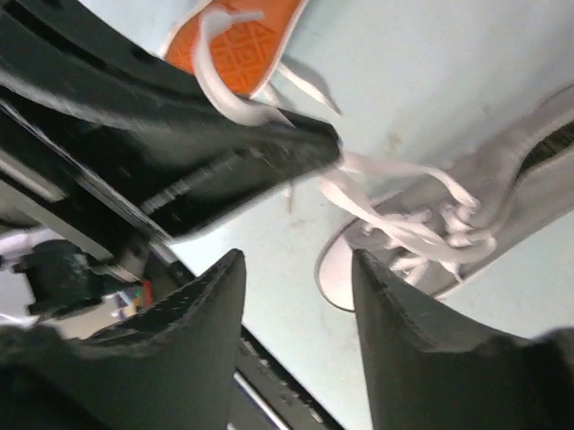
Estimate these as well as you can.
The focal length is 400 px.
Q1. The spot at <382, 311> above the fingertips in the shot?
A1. No.

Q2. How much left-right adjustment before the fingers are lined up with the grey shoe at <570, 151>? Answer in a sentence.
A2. Laterally, the grey shoe at <570, 151> lies away from the gripper tips by 146 mm to the right.

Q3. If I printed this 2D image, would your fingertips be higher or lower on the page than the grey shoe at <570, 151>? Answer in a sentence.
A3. In the 2D image, the fingertips appear lower than the grey shoe at <570, 151>.

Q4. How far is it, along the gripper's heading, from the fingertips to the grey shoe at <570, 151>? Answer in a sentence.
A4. Measured along the approach axis, the fingertips are short of the grey shoe at <570, 151> by 76 mm.

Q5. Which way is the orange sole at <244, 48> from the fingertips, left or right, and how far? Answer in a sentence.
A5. I need to move sideways to line up with the orange sole at <244, 48>, and the move is 45 mm to the left.

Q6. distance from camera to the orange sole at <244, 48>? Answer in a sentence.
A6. From the lens, the orange sole at <244, 48> is about 343 mm away.

